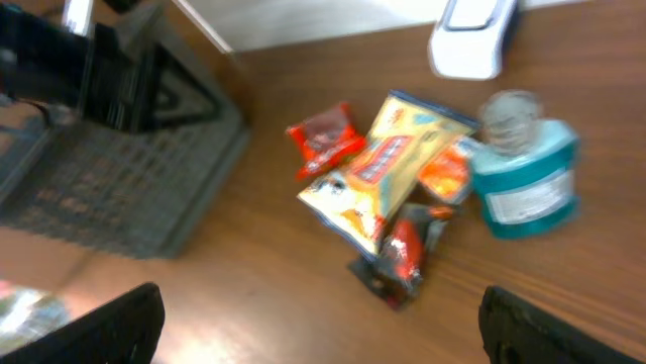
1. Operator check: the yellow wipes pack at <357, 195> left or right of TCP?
right
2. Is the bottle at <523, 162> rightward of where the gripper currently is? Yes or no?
yes
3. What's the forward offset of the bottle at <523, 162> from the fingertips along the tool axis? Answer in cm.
14.3
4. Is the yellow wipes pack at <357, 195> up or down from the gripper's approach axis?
down
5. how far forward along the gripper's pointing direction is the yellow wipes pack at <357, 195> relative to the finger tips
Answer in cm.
28.7
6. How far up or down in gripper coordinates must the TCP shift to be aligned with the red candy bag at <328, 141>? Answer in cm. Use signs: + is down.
8.6
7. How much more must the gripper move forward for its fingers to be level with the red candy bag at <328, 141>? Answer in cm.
42.3
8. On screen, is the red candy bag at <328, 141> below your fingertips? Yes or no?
no
